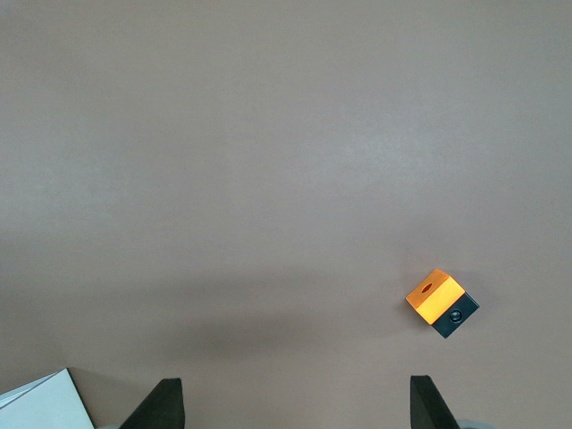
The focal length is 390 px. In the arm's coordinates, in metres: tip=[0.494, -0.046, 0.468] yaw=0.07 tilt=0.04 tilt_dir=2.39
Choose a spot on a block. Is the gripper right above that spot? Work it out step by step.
Block: at (438, 299)
Where the gripper would land: (321, 253)
Gap right in the picture ≈ 0.172 m
Gap up in the picture ≈ -0.061 m
Picture right, in the arm's axes = (cos(yaw), sin(yaw)) = (cos(0.07), sin(0.07)) = (0.998, 0.070)
Picture up, in the arm's axes = (-sin(yaw), cos(yaw)) = (-0.070, 0.998)
Move = gap right * picture right + gap up * picture up = 0.172 * (0.998, 0.070) + (-0.061) * (-0.070, 0.998) = (0.176, -0.049) m
New position = tip + move = (0.494, -0.046) + (0.176, -0.049) = (0.670, -0.095) m
Length of the move = sqrt(0.176^2 + (-0.049)^2) = 0.183 m
Lined up (within 0.02 m)? 0.183 >= 0.02, so no
